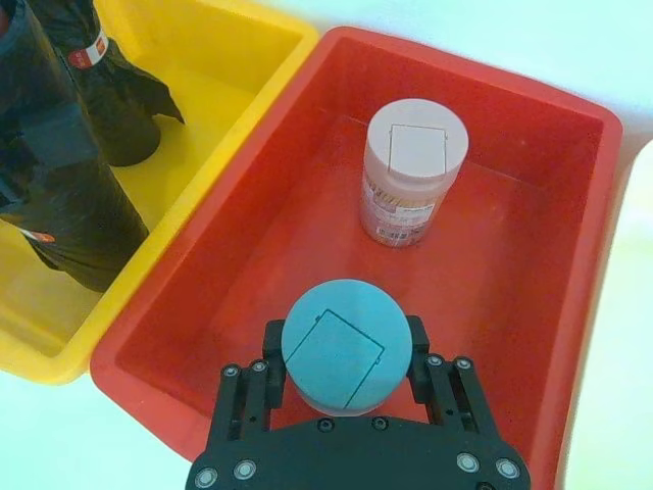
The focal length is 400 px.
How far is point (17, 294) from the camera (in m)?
0.25
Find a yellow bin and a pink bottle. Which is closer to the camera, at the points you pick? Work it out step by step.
Yellow bin: at (225, 55), depth ≈ 29.9 cm
Pink bottle: at (418, 142), depth ≈ 19.5 cm
Comparison: 19.5 < 29.9
Answer: pink bottle
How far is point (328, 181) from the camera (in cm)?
28.4
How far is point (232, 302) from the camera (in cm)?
24.6
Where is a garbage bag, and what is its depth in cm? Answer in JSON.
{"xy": [123, 96], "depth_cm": 24.5}
